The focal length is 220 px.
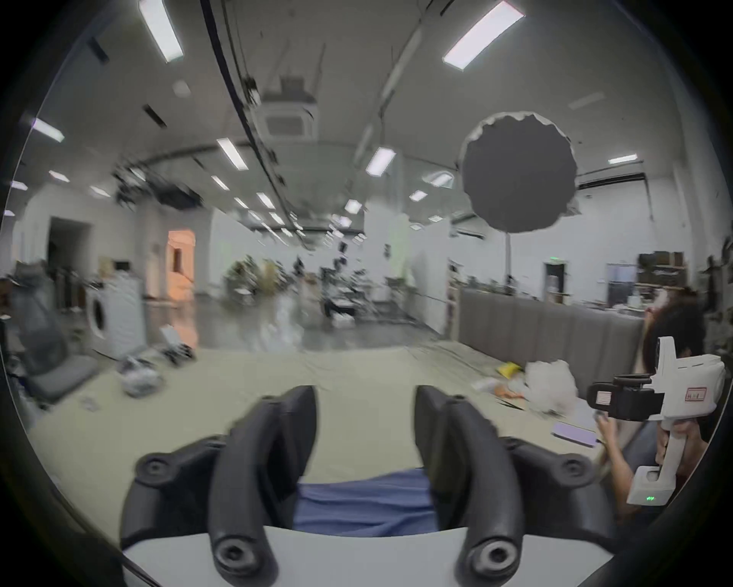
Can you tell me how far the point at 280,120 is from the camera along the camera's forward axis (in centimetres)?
250.2

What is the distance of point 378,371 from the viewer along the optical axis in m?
0.975

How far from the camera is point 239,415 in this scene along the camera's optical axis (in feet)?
1.760

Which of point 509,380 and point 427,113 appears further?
point 427,113

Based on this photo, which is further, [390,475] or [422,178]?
[422,178]

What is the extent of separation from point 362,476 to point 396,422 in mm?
238

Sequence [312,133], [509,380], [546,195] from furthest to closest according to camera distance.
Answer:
1. [312,133]
2. [546,195]
3. [509,380]

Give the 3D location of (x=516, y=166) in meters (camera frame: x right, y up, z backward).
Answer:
(0.894, 0.763, -0.948)

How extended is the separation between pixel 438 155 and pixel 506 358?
743.3cm

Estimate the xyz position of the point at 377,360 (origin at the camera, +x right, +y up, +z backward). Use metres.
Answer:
(0.054, -0.352, -1.119)

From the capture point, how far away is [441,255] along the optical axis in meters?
3.155

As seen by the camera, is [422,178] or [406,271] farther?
[422,178]

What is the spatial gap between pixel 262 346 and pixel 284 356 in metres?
1.833

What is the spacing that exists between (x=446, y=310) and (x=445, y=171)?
262.42 inches

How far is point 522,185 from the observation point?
1017 millimetres

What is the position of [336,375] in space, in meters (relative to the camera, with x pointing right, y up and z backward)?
(-0.135, -0.362, -0.918)

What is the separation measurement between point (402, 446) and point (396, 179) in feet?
23.889

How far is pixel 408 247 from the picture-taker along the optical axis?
4.332m

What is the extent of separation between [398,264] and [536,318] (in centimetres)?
376.2

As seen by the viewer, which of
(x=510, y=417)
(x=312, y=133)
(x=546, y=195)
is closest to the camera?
(x=510, y=417)

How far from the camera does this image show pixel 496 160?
3.210 ft

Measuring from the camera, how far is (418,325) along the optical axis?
13.002ft

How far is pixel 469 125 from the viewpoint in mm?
4226
